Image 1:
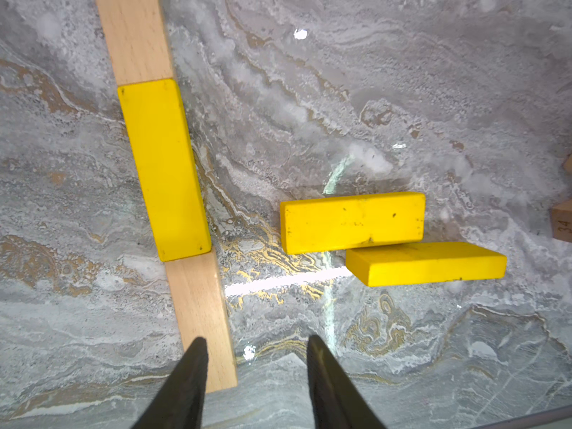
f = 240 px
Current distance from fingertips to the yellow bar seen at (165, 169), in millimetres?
95 mm.
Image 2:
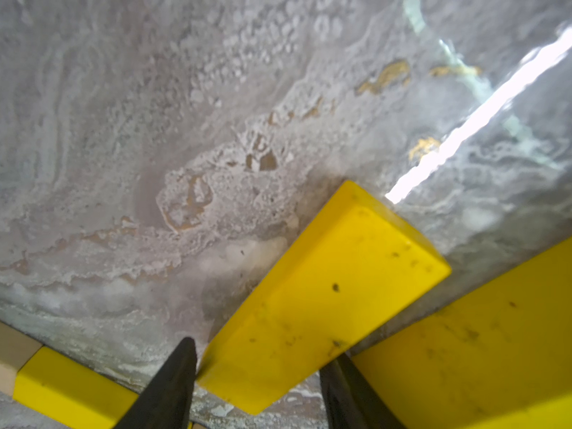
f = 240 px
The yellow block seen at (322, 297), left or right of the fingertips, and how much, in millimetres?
17 mm right.
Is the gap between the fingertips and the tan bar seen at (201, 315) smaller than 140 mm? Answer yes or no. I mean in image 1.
Yes.
